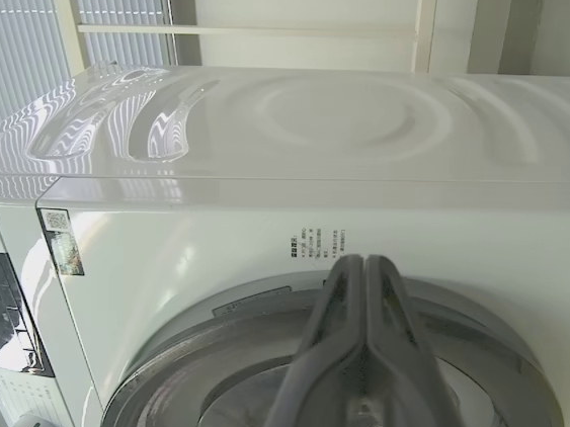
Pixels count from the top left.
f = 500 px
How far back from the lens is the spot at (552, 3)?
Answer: Close to 83.2 centimetres.
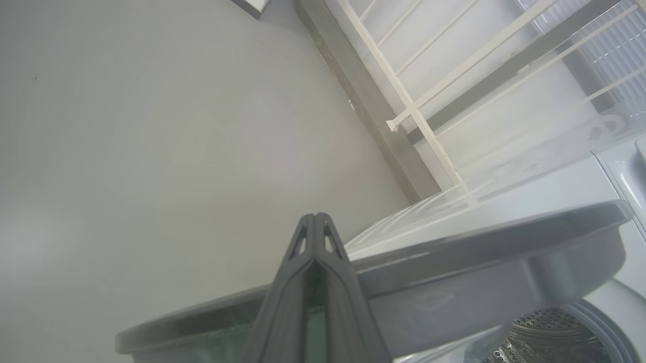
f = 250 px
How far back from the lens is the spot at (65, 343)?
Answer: Close to 37.9 centimetres.
